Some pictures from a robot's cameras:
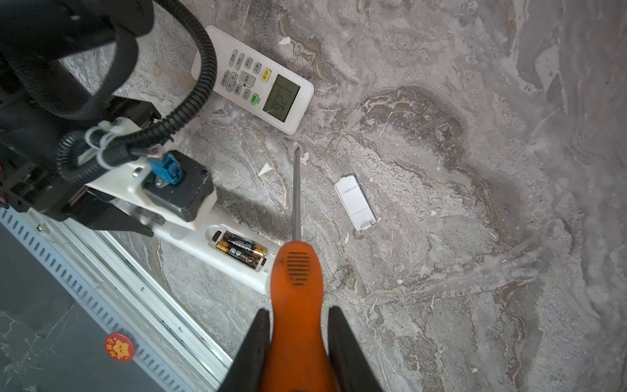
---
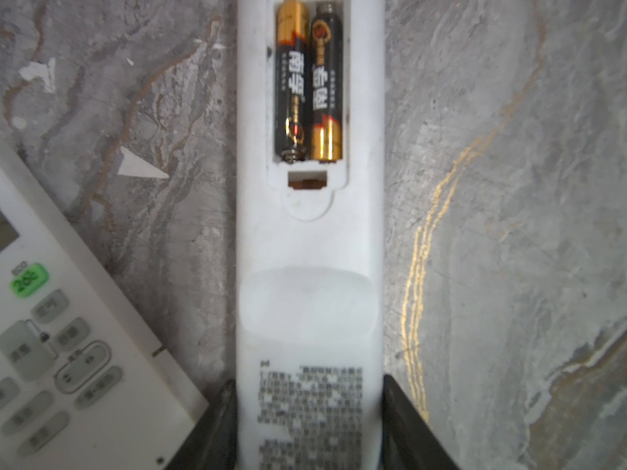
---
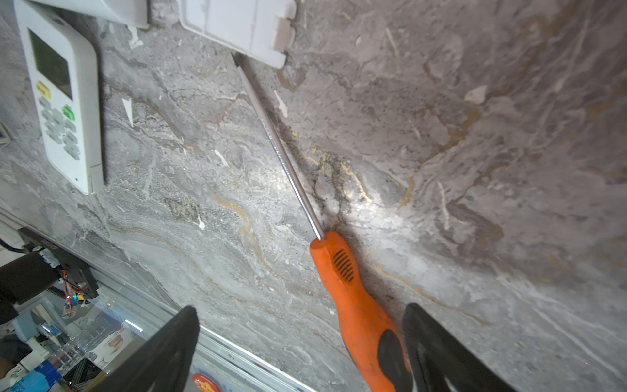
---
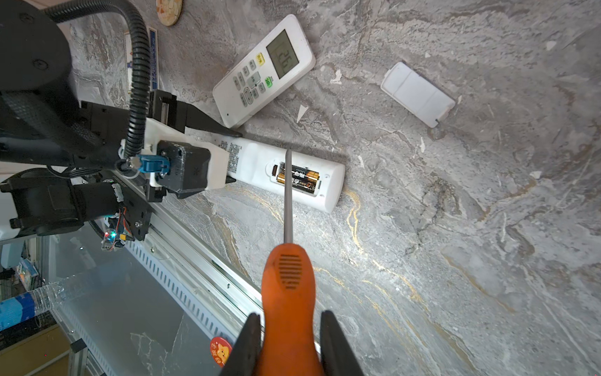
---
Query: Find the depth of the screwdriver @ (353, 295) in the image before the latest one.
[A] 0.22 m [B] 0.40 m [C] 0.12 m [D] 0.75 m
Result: C
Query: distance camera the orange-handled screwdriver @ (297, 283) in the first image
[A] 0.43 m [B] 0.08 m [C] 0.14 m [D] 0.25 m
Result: B
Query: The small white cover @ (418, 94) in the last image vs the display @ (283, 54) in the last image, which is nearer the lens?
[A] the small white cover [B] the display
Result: A
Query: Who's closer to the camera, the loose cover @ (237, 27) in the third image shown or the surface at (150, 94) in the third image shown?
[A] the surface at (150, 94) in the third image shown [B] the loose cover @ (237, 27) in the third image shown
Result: B
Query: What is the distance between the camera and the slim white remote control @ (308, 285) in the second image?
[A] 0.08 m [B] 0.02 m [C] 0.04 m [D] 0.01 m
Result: A
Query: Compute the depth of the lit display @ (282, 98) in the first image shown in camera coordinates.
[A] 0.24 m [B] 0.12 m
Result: A
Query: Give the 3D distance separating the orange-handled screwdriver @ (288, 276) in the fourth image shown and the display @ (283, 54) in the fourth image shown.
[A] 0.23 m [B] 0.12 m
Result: A
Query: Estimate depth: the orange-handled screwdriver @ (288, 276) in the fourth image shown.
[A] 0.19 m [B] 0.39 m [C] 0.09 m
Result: C
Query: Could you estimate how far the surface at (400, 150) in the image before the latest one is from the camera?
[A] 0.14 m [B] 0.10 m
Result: B
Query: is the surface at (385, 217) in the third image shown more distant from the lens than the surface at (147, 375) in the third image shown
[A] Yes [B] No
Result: A
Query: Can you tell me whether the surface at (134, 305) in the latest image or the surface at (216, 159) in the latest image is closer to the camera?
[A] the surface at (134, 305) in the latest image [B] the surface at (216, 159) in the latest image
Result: B
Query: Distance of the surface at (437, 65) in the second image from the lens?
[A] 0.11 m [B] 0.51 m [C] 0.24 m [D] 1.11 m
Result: A
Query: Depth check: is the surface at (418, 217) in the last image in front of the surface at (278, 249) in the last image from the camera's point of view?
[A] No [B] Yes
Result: A
